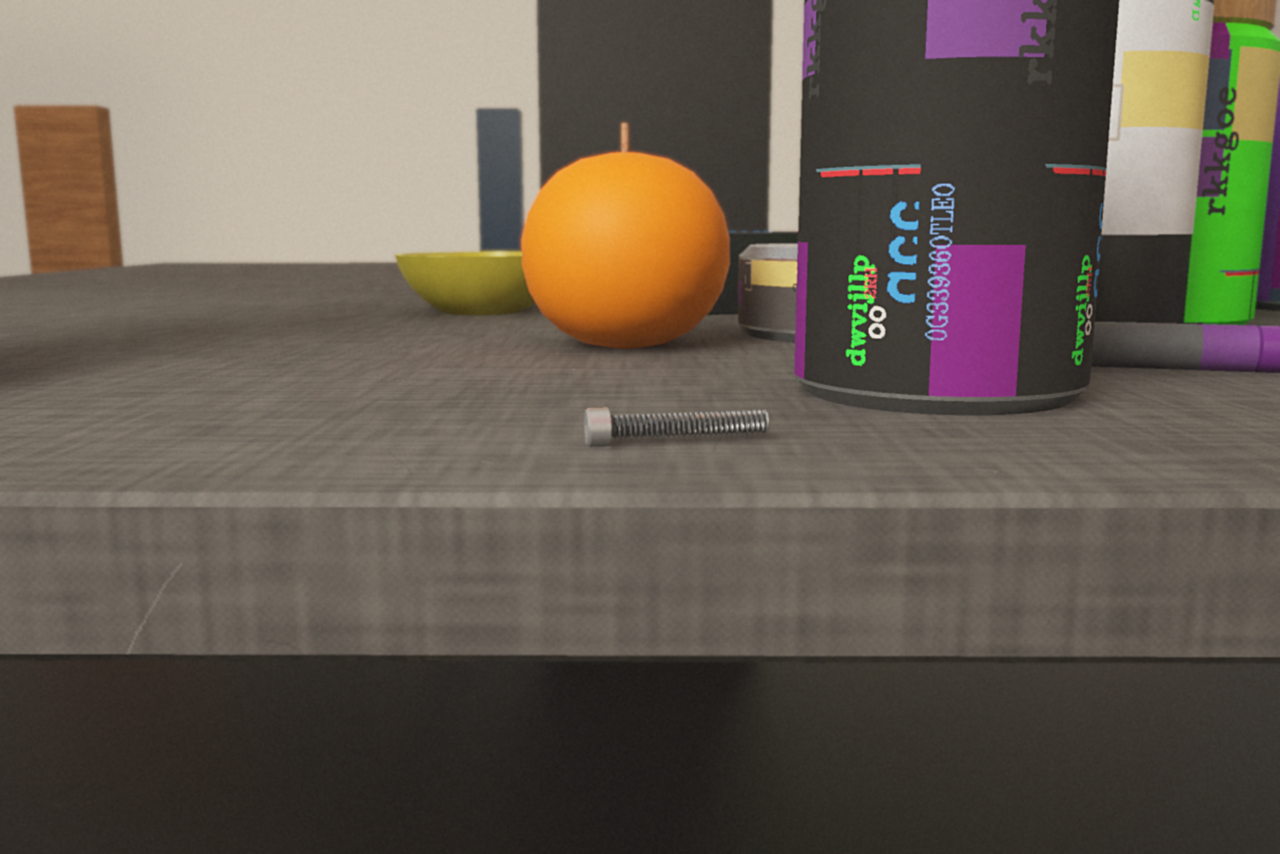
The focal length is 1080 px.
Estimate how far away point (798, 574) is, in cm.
18.0
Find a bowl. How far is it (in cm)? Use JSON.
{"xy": [468, 281], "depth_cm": 49.8}
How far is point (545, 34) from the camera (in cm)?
197.4
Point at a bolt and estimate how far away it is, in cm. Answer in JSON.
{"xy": [669, 424], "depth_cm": 21.7}
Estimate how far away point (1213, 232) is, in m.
0.409
